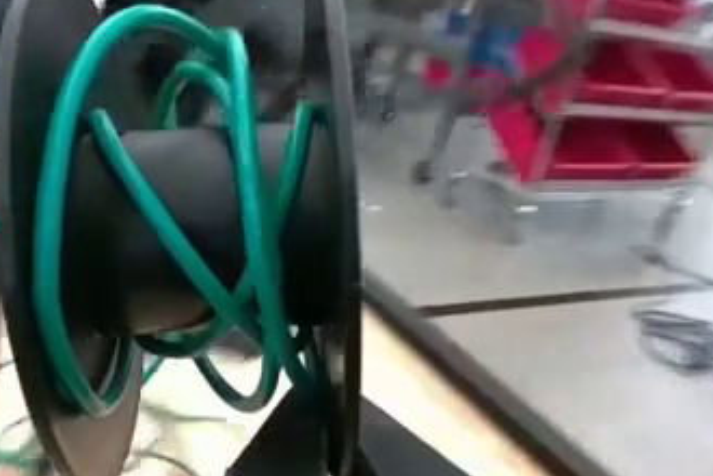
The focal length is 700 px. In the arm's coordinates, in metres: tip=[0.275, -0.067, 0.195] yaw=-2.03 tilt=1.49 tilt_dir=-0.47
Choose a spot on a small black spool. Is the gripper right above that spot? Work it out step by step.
Small black spool: at (128, 295)
Going straight down, the gripper lands at: (332, 416)
Gap right in the picture ≈ -0.034 m
Gap up in the picture ≈ 0.008 m
Picture right, in the arm's axes = (cos(yaw), sin(yaw)) = (cos(-2.03), sin(-2.03)) = (-0.443, -0.896)
Picture up, in the arm's axes = (-sin(yaw), cos(yaw)) = (0.896, -0.443)
Move = gap right × picture right + gap up × picture up = -0.034 × (-0.443, -0.896) + 0.008 × (0.896, -0.443) = (0.022, 0.027) m
New position = tip + move = (0.275, -0.067) + (0.022, 0.027) = (0.297, -0.040) m
Length of the move = √(0.022² + 0.027²) = 0.035 m
Lined up (within 0.02 m)? 0.035 ≥ 0.02, so no
